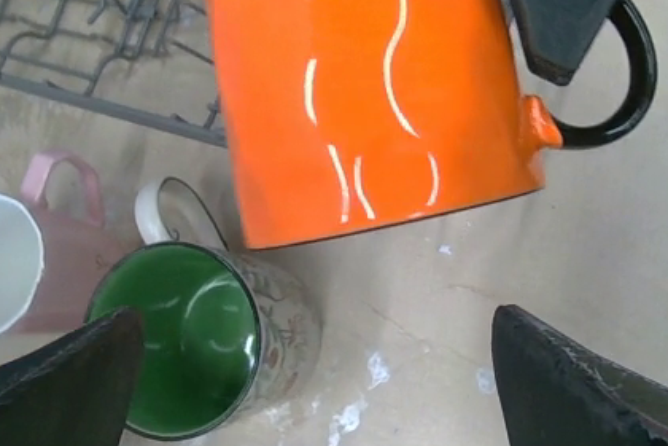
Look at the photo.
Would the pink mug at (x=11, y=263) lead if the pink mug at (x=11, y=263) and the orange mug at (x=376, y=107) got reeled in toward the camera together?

No

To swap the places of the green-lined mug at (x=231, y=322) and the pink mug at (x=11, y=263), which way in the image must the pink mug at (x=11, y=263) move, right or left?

Right

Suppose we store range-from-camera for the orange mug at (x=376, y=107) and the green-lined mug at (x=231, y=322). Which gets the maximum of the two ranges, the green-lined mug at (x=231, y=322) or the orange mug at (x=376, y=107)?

The green-lined mug

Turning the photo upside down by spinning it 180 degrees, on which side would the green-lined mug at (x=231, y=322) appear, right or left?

Right

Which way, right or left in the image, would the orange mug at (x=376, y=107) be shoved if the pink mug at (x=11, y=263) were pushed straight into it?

Right

